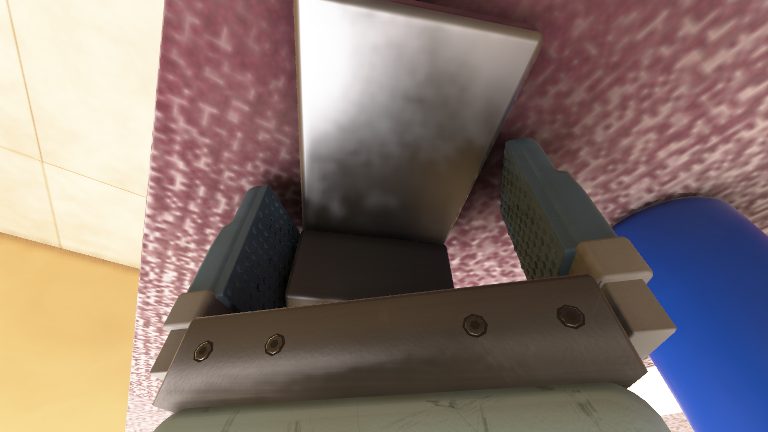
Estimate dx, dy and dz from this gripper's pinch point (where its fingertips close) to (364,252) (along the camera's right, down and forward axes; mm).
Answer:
(-11, 24, 3)

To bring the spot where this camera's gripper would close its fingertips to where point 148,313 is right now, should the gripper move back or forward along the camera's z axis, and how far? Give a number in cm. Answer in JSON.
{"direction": "forward", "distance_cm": 9.4}

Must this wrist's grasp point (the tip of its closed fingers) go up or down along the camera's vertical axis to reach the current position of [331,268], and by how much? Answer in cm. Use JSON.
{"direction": "down", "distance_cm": 3.0}

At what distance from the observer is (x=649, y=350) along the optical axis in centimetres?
6.5

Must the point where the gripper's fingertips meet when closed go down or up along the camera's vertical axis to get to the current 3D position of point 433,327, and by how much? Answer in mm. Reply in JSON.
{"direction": "down", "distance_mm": 31}

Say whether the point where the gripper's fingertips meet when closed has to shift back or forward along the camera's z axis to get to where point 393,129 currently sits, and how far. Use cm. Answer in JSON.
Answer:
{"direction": "back", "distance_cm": 2.9}

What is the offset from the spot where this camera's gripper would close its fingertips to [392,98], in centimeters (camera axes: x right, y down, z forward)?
(0.0, -2.9, -3.7)

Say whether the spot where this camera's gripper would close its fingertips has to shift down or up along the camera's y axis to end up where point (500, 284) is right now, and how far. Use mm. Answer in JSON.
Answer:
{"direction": "down", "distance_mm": 23}

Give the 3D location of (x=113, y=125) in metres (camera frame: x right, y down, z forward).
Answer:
(-0.816, -0.273, 0.901)

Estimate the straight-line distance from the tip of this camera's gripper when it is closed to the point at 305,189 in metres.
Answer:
0.04

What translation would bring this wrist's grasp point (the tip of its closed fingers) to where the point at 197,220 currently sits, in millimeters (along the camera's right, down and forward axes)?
(-97, 10, 21)

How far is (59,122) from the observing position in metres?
0.89

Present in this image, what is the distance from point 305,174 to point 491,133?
0.229 ft

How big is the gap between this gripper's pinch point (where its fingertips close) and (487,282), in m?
0.10

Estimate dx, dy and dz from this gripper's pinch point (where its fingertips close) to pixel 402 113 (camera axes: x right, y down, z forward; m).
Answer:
(0.004, -0.026, -0.033)

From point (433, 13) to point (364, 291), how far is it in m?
0.10

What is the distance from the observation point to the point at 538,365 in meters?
0.05

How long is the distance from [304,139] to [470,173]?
6.3cm

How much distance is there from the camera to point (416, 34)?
0.08 meters

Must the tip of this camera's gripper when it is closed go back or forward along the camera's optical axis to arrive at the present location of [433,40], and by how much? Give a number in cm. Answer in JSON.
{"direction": "back", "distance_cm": 4.9}
